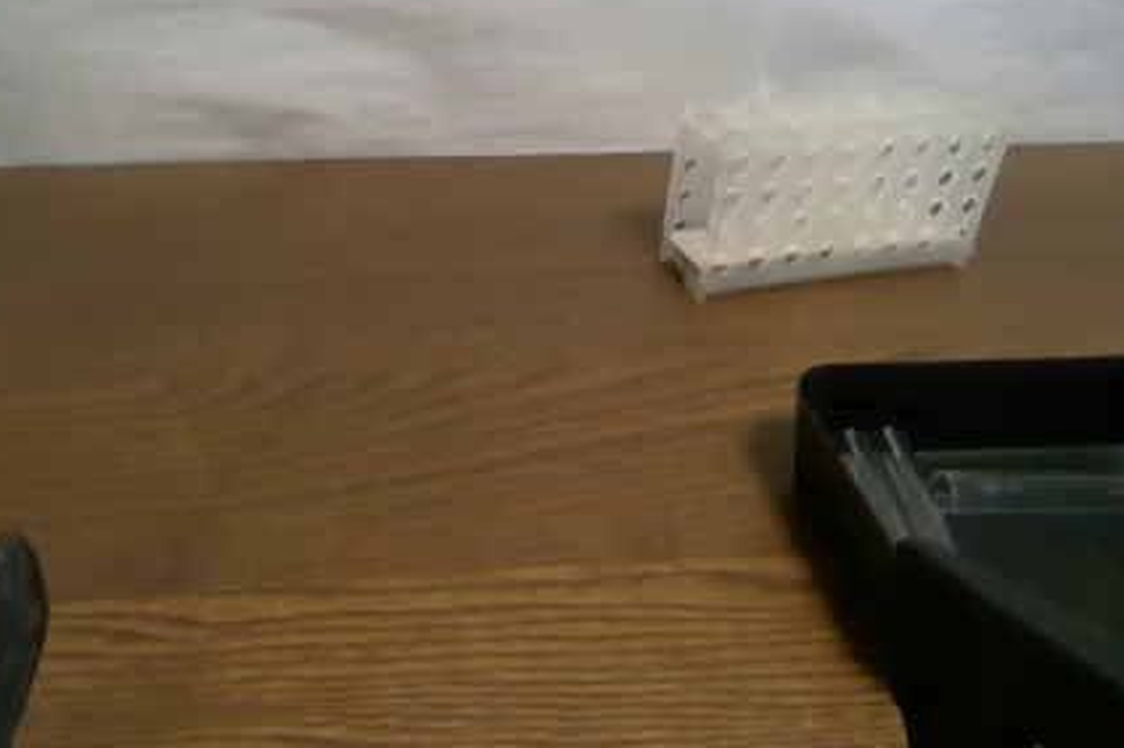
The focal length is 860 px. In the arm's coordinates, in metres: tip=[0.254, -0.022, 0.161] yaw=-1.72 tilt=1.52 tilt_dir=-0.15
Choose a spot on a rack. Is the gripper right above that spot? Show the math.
Rack: at (837, 199)
Spot straight below the gripper: below the picture
Error right in the picture ≈ 0.186 m
Error up in the picture ≈ 0.369 m
Picture right, in the arm's axes = (cos(yaw), sin(yaw)) = (cos(-1.72), sin(-1.72)) = (-0.149, -0.989)
Picture up, in the arm's axes = (-sin(yaw), cos(yaw)) = (0.989, -0.149)
Move = error right × picture right + error up × picture up = 0.186 × (-0.149, -0.989) + 0.369 × (0.989, -0.149) = (0.337, -0.239) m
New position = tip + move = (0.254, -0.022) + (0.337, -0.239) = (0.591, -0.261) m
Distance to move = √(0.337² + (-0.239)²) = 0.413 m
Lined up (within 0.02 m)? 0.413 ≥ 0.02, so no
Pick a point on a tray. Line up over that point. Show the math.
Tray: at (1069, 524)
Spot straight below the gripper: below the picture
Error right in the picture ≈ 0.231 m
Error up in the picture ≈ 0.190 m
Picture right, in the arm's axes = (cos(yaw), sin(yaw)) = (cos(-1.72), sin(-1.72)) = (-0.149, -0.989)
Picture up, in the arm's axes = (-sin(yaw), cos(yaw)) = (0.989, -0.149)
Move = error right × picture right + error up × picture up = 0.231 × (-0.149, -0.989) + 0.190 × (0.989, -0.149) = (0.153, -0.257) m
New position = tip + move = (0.254, -0.022) + (0.153, -0.257) = (0.407, -0.279) m
Distance to move = √(0.153² + (-0.257)²) = 0.299 m
Already lined up (within 0.02 m)? 0.299 ≥ 0.02, so no
